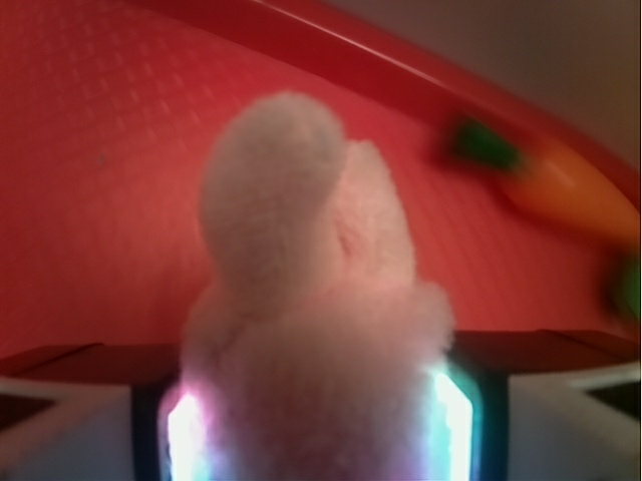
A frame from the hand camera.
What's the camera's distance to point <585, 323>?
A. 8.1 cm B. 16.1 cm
B

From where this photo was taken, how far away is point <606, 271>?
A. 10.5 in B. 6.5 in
B

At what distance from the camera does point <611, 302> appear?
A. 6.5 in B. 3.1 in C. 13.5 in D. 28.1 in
A

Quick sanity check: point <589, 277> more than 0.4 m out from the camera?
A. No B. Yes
A

